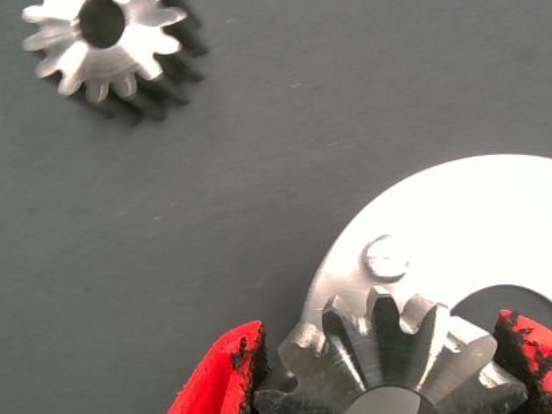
1. How much further from the camera does the surface at column 282, row 168 appear to be than the surface at column 443, row 398?
4.3 inches
2. Can you tell me which is farther away, the surface at column 134, row 331 or the round silver base plate at column 531, row 235?
the surface at column 134, row 331
3. How far is the round silver base plate at column 531, row 235 to the surface at column 59, row 154?
6.7 inches
4. Is the surface at column 292, row 354 more distant from the camera than 4 inches?
no
